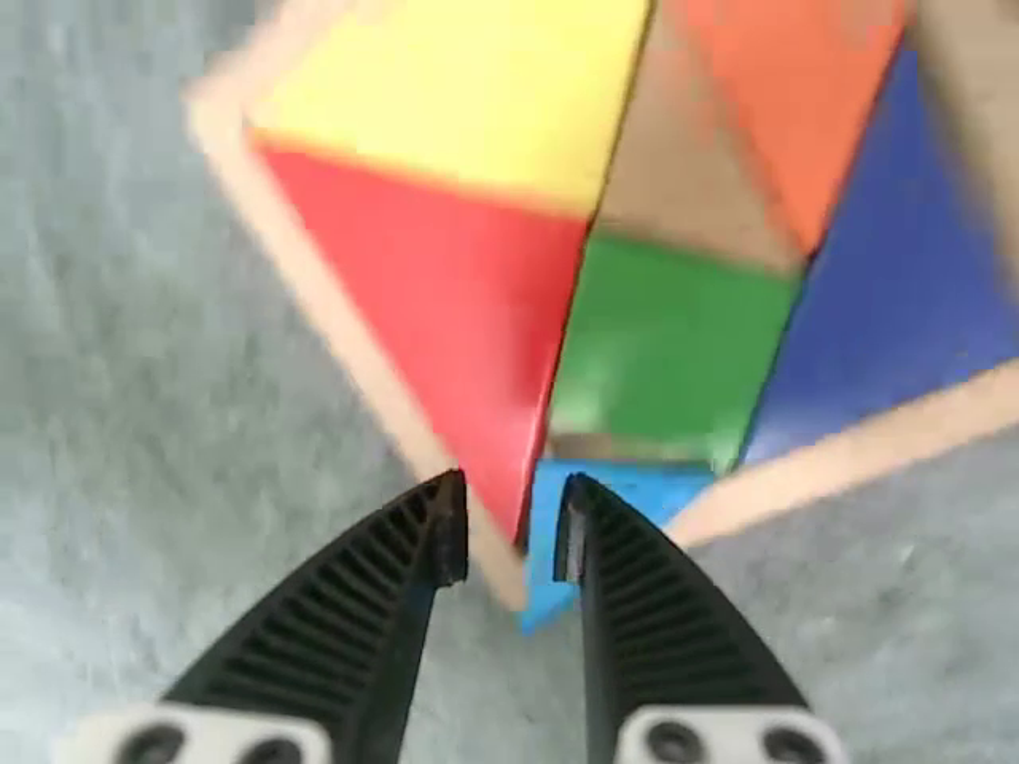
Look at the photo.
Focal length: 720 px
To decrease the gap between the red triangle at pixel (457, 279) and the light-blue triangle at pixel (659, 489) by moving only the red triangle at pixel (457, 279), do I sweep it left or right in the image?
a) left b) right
b
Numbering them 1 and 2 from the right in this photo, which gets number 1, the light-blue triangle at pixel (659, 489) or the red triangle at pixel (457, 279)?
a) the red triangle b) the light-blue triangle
b
